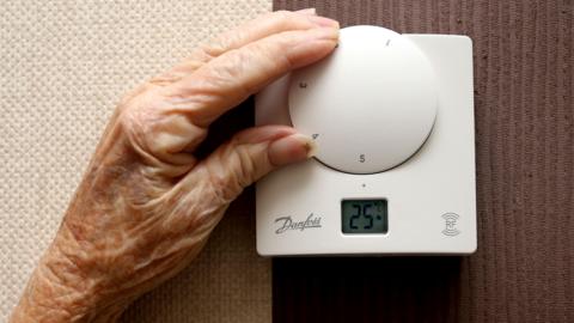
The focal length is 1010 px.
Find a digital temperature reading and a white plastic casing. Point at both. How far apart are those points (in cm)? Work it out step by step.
Digital temperature reading: at (364, 217), depth: about 39.2 cm
White plastic casing: at (385, 175), depth: about 39.3 cm
Difference in the image plane: about 1.8 cm
Depth difference = 39.3 - 39.2 = 0.1 cm
Straight-line distance = sqrt(difference in the image plane^2 + depth difference^2) = sqrt(1.8^2 + 0.1^2) = 1.8 cm
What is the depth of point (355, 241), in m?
0.389
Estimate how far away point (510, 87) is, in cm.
41.6
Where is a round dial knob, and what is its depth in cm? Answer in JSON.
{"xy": [366, 101], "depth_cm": 38.6}
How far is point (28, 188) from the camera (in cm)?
42.2
